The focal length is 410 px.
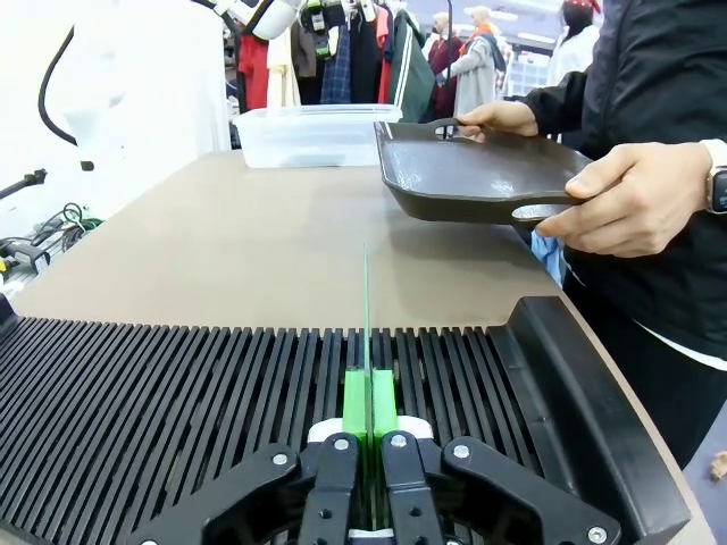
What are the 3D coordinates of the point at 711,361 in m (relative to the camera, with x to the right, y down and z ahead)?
(0.347, 0.079, 0.298)

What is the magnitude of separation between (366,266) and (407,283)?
1.97 inches

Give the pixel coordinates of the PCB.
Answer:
[366, 308]

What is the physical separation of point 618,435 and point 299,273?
0.296m

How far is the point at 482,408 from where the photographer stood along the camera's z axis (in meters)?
0.215

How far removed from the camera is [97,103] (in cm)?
73.6

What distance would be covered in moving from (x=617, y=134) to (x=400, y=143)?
0.300m

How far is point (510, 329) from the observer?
0.269 metres

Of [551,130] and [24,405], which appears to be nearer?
[24,405]

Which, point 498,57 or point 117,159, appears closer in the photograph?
point 117,159

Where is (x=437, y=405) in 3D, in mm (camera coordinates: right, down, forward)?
(41, 69, 220)

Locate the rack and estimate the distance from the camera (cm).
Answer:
(172,387), 22.5 cm

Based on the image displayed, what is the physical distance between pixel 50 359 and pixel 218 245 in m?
0.234

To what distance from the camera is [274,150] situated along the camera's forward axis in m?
0.744

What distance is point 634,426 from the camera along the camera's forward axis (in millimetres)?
158

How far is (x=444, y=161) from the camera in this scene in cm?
48.5

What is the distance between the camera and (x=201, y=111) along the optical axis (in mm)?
1726

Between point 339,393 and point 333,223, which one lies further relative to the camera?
point 333,223

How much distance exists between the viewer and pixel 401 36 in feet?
5.180
